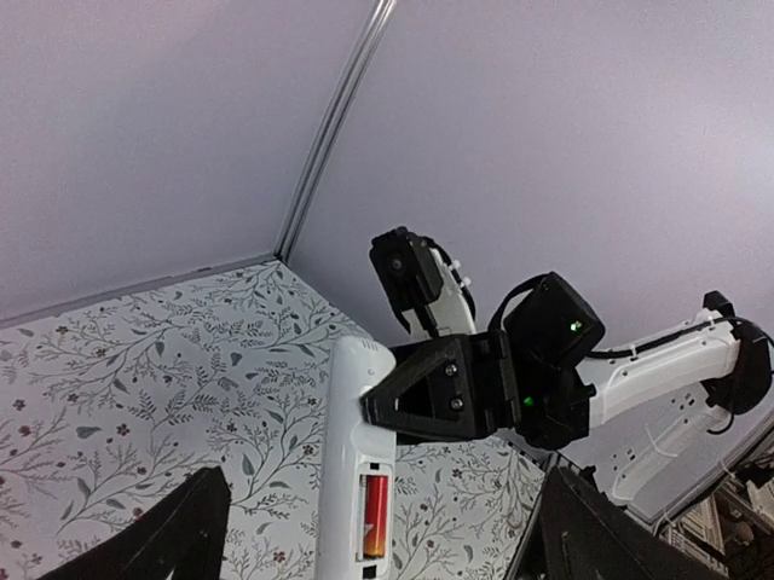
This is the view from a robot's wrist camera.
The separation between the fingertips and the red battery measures 11 cm.
